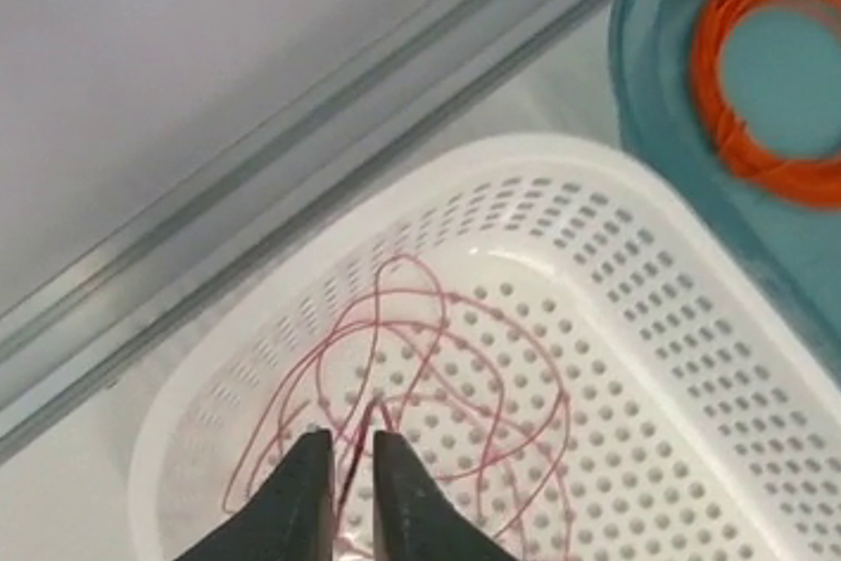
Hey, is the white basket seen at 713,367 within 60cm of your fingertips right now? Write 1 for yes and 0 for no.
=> 1
